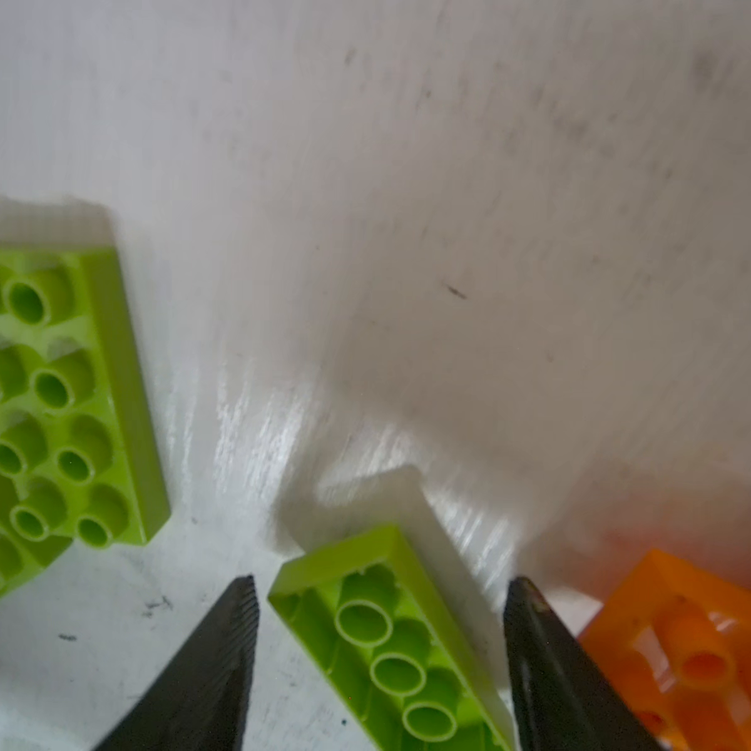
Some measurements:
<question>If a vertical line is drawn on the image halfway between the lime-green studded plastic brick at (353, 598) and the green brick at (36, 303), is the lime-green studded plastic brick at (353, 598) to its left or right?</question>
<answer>right</answer>
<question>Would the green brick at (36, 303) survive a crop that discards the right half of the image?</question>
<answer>yes</answer>
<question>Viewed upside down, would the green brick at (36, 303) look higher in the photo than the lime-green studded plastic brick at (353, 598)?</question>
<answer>no</answer>
